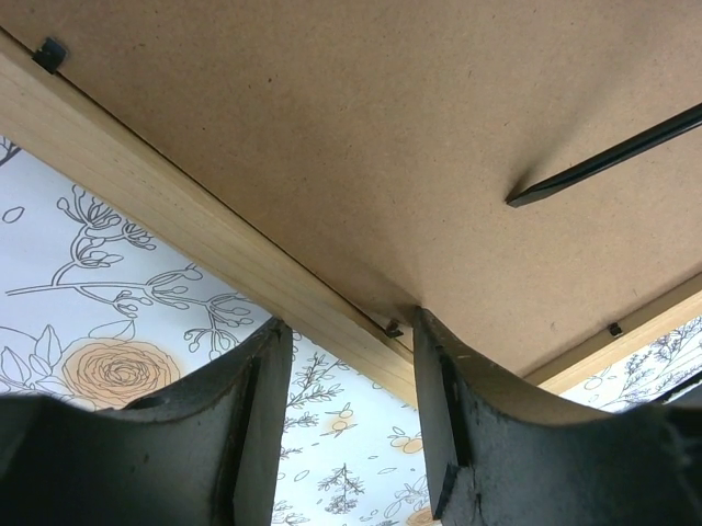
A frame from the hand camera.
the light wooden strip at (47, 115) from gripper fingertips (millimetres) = 101
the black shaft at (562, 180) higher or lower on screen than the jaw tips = higher
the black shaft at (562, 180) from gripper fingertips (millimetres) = 79
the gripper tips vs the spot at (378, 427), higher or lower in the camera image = higher
